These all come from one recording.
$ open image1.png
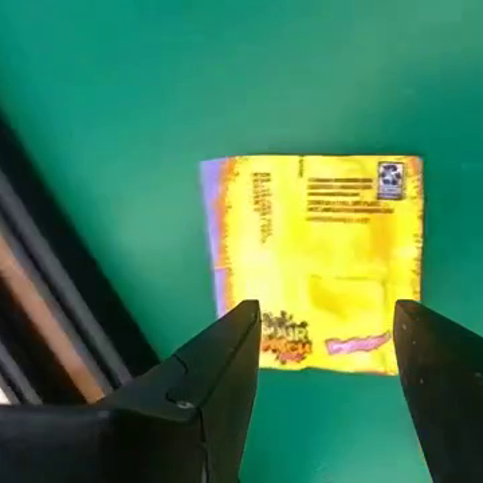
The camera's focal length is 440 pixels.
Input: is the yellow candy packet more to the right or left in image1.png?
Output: right
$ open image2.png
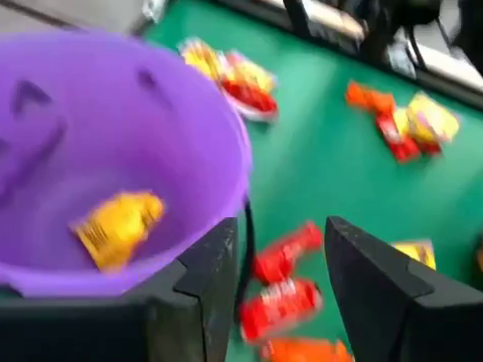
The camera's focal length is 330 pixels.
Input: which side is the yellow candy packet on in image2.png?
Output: left
